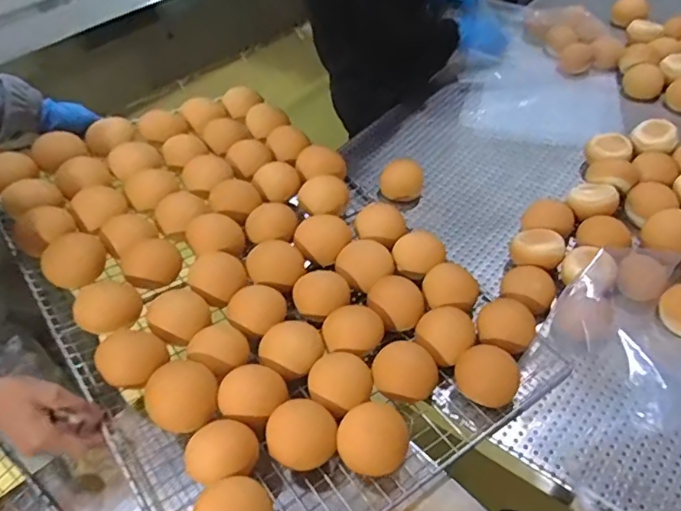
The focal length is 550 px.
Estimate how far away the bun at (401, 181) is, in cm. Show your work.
Opposite edges: (379, 181), (424, 181)
True size ≈ 8.0 cm
Size in pixels = 424 - 379 = 45 px
Depth = focal length × true size / size in pixels = 550 × 8.0 / 45 = 97.8 cm
